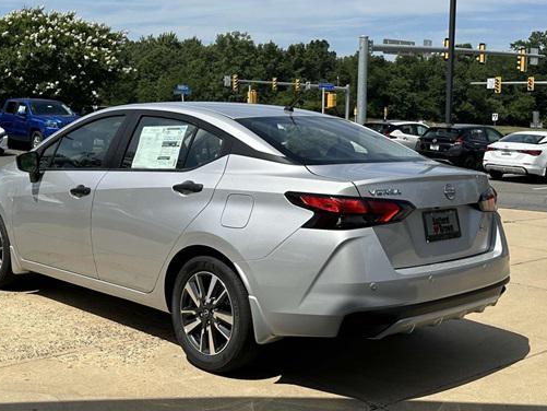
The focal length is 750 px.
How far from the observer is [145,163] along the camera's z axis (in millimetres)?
4888

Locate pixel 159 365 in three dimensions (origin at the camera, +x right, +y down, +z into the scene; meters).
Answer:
(-0.68, 0.96, 4.54)

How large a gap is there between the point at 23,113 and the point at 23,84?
17.0m

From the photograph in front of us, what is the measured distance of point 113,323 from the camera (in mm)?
5418

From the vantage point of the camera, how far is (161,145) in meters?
4.87

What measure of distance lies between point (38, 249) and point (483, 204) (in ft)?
10.4

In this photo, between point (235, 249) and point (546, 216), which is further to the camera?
point (546, 216)

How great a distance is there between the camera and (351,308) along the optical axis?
3.84 meters

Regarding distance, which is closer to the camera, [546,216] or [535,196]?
[546,216]

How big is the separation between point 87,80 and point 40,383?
40.2 metres

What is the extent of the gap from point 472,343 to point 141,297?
2.28m

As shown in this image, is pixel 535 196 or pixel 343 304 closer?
pixel 343 304

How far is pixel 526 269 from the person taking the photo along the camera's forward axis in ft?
25.4

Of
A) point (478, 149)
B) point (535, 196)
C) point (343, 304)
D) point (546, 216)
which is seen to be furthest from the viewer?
point (478, 149)

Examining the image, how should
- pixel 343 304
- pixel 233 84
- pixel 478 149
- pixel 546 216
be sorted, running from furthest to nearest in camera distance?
pixel 233 84
pixel 478 149
pixel 546 216
pixel 343 304

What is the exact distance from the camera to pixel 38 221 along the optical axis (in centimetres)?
549

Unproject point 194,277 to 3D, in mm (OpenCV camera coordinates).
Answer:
(-460, 418, 4411)

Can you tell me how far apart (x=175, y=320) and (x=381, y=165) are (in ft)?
5.09

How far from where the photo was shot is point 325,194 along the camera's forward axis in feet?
12.8

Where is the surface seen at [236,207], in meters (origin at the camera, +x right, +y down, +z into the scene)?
(-0.21, 0.01, 4.21)

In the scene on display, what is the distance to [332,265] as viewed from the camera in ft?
12.6

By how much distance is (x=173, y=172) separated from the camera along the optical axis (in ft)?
15.3

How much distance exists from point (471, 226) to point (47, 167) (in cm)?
309
